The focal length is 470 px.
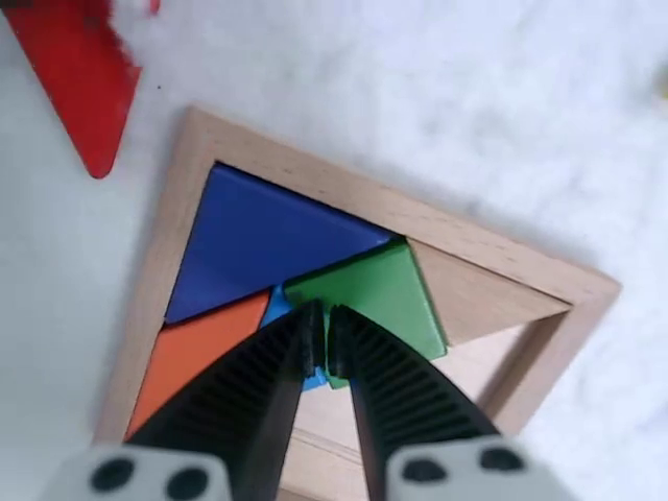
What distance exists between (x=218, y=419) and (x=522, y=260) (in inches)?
3.47

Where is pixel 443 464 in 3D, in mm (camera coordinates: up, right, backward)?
(-34, 18, -73)

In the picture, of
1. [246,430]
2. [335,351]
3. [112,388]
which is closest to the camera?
[246,430]

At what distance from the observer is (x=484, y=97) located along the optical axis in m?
0.123

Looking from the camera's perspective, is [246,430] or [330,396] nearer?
[246,430]

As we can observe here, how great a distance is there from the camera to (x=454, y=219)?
12.5 cm

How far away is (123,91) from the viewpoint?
12.1 cm

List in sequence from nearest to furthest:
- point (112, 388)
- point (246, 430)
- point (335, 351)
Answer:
1. point (246, 430)
2. point (335, 351)
3. point (112, 388)

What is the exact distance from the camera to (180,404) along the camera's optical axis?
9.0 centimetres

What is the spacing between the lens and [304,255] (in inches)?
5.05

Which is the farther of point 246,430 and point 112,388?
point 112,388

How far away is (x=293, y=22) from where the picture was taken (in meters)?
0.119

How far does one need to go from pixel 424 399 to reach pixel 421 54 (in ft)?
0.272

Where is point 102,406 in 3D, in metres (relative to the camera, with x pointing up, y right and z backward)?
(-0.055, -0.076, -0.160)

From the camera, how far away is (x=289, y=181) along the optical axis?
12.2 cm

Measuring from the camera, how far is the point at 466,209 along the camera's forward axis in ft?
0.437

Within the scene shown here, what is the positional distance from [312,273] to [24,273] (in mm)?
89

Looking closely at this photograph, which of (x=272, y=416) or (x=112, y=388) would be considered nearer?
(x=272, y=416)

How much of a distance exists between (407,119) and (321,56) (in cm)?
2.7

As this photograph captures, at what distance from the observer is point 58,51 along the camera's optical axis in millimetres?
116

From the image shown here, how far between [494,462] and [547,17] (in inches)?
4.03

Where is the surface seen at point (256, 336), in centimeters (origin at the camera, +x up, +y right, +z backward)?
(-2.2, -1.7, -11.1)

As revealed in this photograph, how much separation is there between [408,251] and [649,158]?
68 mm
